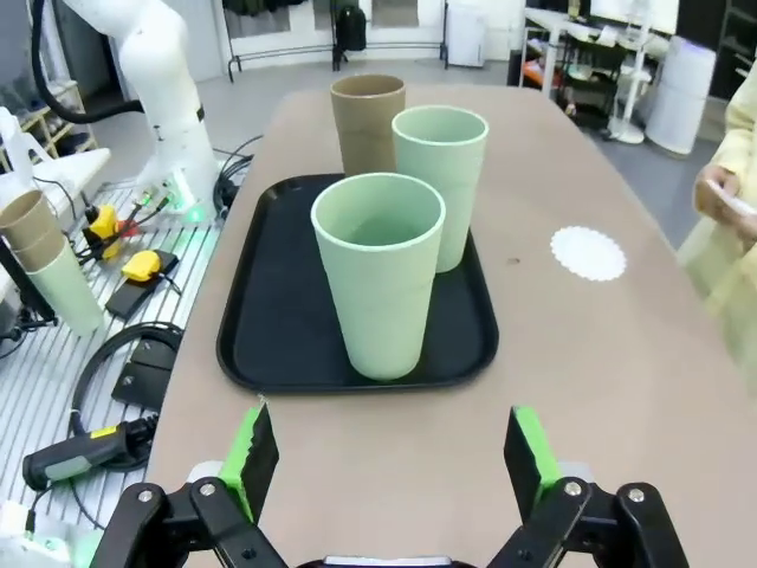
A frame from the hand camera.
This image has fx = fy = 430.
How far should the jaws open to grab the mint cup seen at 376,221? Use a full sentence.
The real width of the mint cup seen at 376,221 is roughly 7.5 cm.
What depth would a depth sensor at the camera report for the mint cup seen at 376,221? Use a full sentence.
The mint cup seen at 376,221 appears at a camera distance of 32.2 cm.
